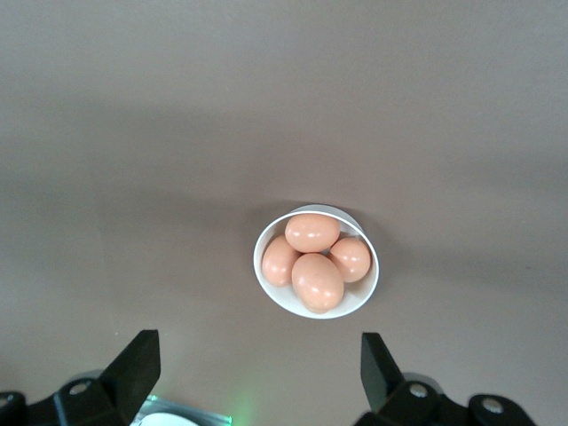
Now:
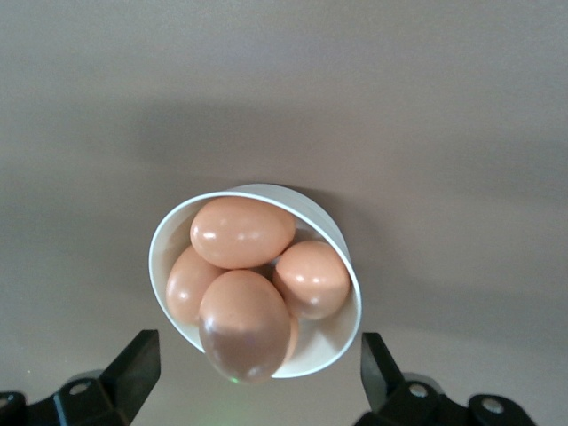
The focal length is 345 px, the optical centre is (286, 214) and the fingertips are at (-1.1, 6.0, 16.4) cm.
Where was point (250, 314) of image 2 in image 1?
[323, 275]
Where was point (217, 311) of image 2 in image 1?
[305, 273]
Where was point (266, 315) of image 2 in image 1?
[331, 276]
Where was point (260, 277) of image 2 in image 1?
[324, 257]
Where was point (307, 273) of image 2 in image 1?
[349, 255]
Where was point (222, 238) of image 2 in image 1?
[303, 235]
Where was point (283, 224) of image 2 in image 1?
[335, 228]
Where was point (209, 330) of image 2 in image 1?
[301, 284]
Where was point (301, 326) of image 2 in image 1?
[343, 285]
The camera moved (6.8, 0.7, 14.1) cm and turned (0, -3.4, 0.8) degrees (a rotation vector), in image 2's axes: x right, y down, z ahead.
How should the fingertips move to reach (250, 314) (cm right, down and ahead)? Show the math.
Same point in image 1: (323, 275)
Lens distortion: small
With the camera's turn undone = (323, 275) rotated by (0, 3.4, -0.8) degrees = (345, 275)
Parallax in x = 345 - 250 = 95 px
Pixels from centre = 345 - 286 = 59 px
Depth = (focal length × move right - pixels from centre × move ahead) / parallax = (345 × 6.8 - 59 × 14.1) / 95 = (2346 - 831.9) / 95 = 1514.1 / 95 = 15.9 cm
Right of the camera = (x - centre x) × depth / focal length = (250 - 286) × 15.9 / 345 = -1.7 cm
Down from the camera = (y - centre y) × depth / focal length = (314 - 214) × 15.9 / 345 = 4.6 cm
Offset = (right, down, depth) - fingertips = (-1.7, 4.6, 15.9) - (-1.1, 6.0, 16.4) = (-0.6, -1.4, -0.5) cm
Between the fingers? maybe
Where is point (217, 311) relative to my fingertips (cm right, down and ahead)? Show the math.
Same point in image 1: (305, 273)
Lens distortion: small
With the camera's turn undone = (305, 273) rotated by (0, 3.4, -0.8) degrees = (326, 273)
Parallax in x = 326 - 217 = 109 px
Pixels from centre = 326 - 286 = 40 px
Depth = (focal length × move right - pixels from centre × move ahead) / parallax = (345 × 6.8 - 40 × 14.1) / 109 = (2346 - 564) / 109 = 1782 / 109 = 16.3 cm
Right of the camera = (x - centre x) × depth / focal length = (217 - 286) × 16.3 / 345 = -3.3 cm
Down from the camera = (y - centre y) × depth / focal length = (311 - 214) × 16.3 / 345 = 4.6 cm
Offset = (right, down, depth) - fingertips = (-3.3, 4.6, 16.3) - (-1.1, 6.0, 16.4) = (-2.2, -1.4, -0.1) cm
Between the fingers? maybe
